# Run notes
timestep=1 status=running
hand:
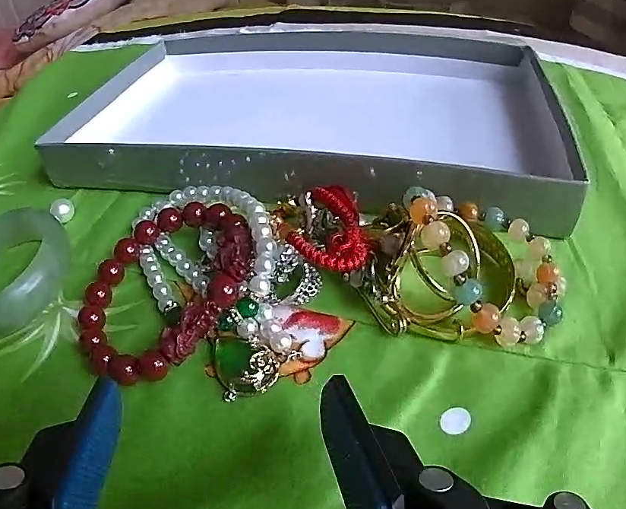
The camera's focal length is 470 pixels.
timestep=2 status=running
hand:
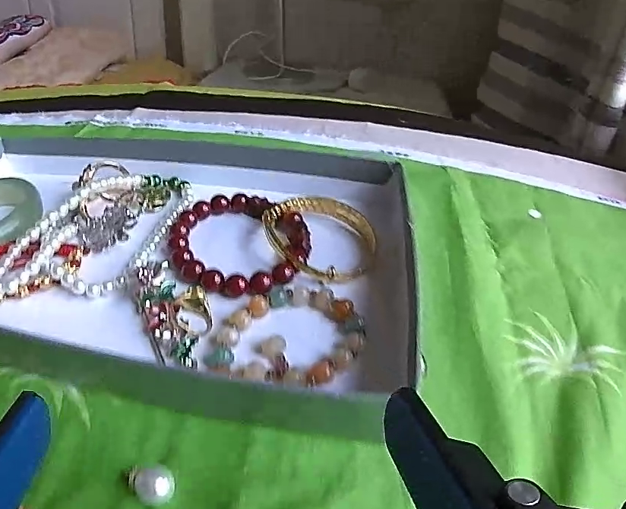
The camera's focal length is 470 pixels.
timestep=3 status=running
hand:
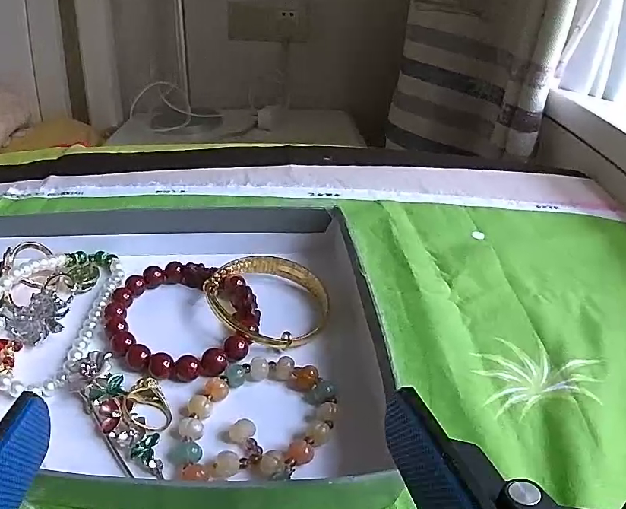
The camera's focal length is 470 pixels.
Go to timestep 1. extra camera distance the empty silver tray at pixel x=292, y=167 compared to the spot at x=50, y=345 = 3.5 cm
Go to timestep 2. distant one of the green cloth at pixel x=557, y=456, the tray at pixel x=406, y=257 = The tray
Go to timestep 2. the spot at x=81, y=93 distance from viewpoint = 44.9 cm
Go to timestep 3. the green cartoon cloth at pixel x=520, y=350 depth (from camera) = 22.8 cm
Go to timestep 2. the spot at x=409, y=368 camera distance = 16.8 cm
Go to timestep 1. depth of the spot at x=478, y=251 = 18.1 cm
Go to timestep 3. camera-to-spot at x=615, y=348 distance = 22.9 cm
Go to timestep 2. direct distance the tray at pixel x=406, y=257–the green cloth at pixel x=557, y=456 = 11.5 cm
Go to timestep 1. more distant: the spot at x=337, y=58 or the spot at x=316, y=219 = The spot at x=337, y=58
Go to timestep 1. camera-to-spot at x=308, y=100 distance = 29.9 cm
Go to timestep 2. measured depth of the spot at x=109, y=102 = 42.5 cm
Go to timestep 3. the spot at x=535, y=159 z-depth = 58.2 cm
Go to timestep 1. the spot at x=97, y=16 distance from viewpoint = 86.0 cm
